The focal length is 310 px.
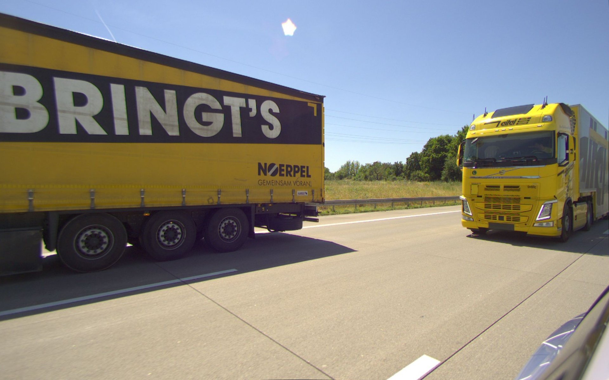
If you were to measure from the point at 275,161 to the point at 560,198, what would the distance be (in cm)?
733

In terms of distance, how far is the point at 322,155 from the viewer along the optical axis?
29.6 ft

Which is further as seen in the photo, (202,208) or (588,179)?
(588,179)

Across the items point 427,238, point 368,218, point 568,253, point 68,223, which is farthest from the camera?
point 368,218

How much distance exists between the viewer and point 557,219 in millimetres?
8172

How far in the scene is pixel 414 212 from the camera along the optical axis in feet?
59.3

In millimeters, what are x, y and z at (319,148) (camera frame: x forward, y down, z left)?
(8955, -1055, -543)

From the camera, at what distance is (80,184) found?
5257 mm

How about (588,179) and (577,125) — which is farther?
(588,179)

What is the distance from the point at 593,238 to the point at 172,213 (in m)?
11.4

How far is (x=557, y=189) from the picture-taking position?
8.14m

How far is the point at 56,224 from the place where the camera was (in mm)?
5526

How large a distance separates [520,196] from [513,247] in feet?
5.94

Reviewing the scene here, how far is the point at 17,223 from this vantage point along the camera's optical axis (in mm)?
5176

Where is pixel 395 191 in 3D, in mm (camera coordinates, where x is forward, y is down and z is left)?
(28636, 445, -8639)

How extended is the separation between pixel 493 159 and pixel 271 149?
652 cm

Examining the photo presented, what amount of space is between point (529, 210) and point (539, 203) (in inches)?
11.5

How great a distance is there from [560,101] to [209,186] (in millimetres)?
9723

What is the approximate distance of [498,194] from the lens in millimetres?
9144

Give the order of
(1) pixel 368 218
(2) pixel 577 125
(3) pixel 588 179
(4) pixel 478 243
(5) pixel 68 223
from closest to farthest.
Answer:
(5) pixel 68 223, (4) pixel 478 243, (2) pixel 577 125, (3) pixel 588 179, (1) pixel 368 218

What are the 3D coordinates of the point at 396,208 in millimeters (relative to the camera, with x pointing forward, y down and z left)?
(21083, 1409, -6448)

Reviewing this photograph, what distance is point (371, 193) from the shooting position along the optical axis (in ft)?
82.7

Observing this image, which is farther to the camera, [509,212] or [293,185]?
[509,212]
